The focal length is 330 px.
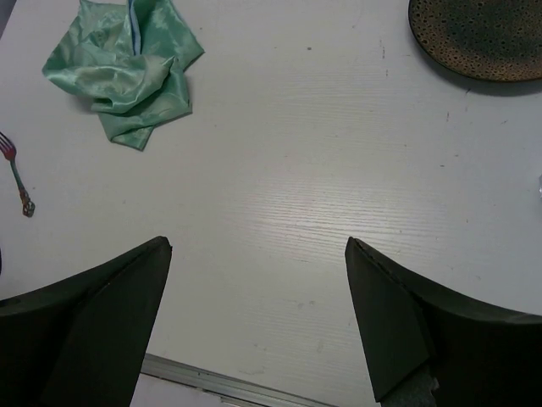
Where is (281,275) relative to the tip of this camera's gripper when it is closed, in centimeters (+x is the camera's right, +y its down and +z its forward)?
(2.0, 6.9, 27.9)

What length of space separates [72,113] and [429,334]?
697mm

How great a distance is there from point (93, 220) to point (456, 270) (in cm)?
52.4

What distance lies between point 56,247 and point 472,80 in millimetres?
666

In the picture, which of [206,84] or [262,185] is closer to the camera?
[262,185]

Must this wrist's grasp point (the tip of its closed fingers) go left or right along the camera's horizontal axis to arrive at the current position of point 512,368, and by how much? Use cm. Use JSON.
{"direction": "right", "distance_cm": 4.5}

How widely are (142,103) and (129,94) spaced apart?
0.024m

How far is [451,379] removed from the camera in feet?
0.215

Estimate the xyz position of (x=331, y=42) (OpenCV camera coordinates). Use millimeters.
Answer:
(92, -252, 501)

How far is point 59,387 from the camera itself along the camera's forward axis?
0.243ft

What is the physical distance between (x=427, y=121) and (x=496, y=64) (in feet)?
0.362

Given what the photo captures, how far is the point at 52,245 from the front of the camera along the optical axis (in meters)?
0.540

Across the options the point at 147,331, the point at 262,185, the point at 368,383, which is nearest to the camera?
the point at 147,331

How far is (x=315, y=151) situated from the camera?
460 millimetres

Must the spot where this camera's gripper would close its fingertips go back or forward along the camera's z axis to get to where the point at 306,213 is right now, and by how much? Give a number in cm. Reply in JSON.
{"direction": "forward", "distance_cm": 29.2}

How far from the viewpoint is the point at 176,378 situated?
1.404 ft

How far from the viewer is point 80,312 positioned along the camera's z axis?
0.264 ft

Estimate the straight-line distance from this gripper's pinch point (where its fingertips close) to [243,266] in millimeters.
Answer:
303

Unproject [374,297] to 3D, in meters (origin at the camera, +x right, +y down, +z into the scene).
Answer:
(0.034, 0.030, 0.110)

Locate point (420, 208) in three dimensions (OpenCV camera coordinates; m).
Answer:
(0.183, -0.001, 0.406)

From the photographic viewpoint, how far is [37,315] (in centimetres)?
6.6

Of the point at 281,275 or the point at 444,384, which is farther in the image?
the point at 281,275

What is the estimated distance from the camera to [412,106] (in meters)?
0.443

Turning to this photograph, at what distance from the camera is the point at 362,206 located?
1.393 feet

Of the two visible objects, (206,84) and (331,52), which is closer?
(331,52)

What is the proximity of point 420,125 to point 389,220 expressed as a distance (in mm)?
135

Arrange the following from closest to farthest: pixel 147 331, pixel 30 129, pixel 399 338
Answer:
pixel 399 338 → pixel 147 331 → pixel 30 129
